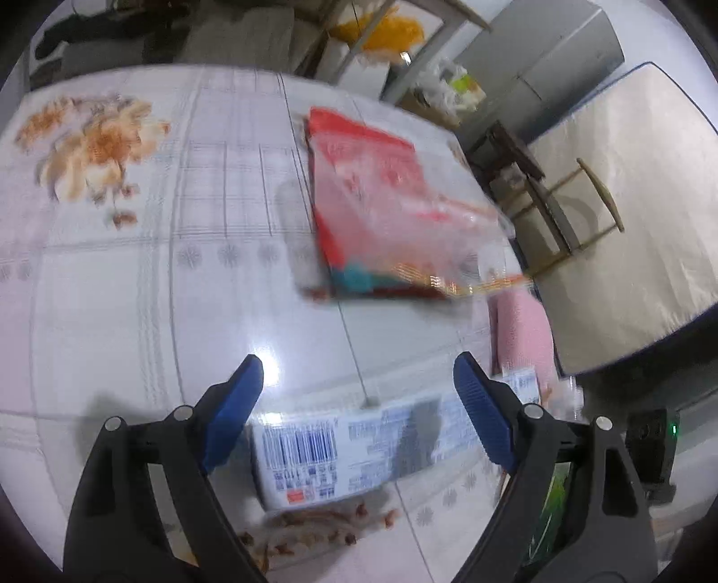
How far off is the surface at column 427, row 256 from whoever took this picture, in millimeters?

Roughly 202 millimeters from the viewpoint.

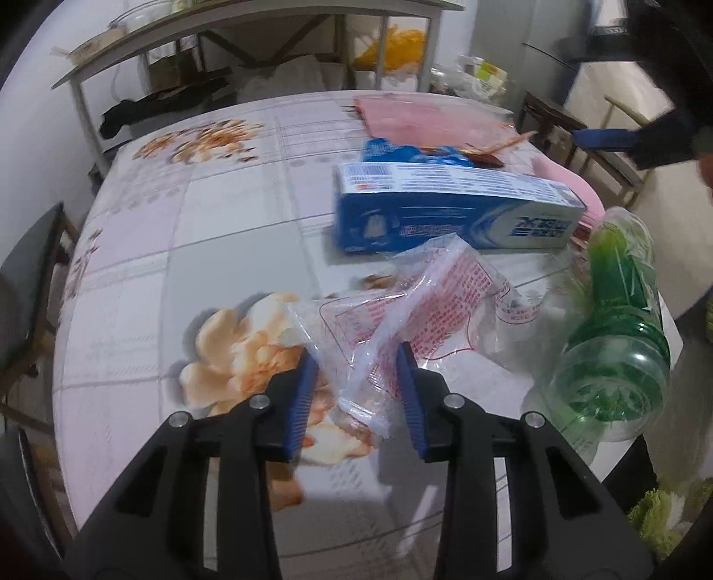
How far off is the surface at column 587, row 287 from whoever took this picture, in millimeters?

Roughly 170 millimeters from the viewpoint.

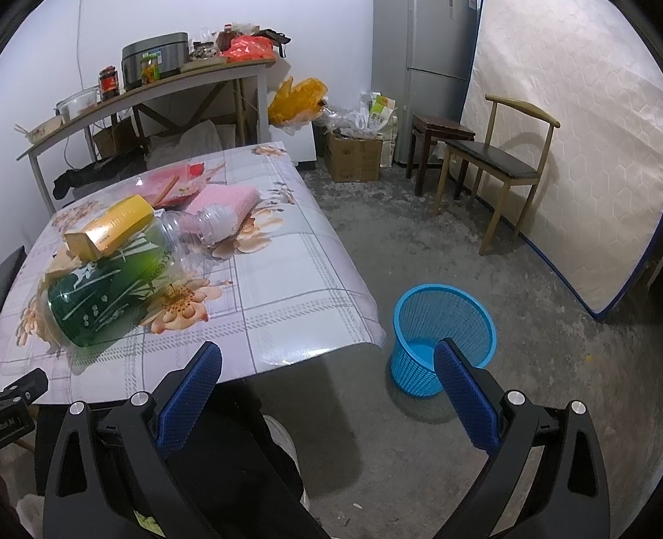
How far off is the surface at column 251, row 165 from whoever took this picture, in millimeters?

Roughly 477 millimeters from the viewpoint.

